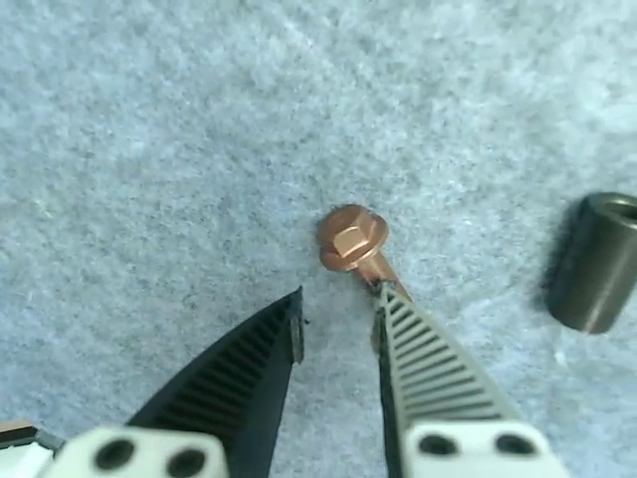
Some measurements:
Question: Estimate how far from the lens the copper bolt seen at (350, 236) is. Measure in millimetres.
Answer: 127mm.

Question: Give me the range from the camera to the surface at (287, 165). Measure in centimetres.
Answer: 12.7cm.

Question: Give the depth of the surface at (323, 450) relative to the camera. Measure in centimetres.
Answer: 18.6cm.

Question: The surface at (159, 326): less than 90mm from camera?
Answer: No.

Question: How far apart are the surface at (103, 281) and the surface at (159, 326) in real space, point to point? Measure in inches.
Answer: 1.0in.

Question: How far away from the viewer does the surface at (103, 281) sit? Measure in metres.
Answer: 0.155m.

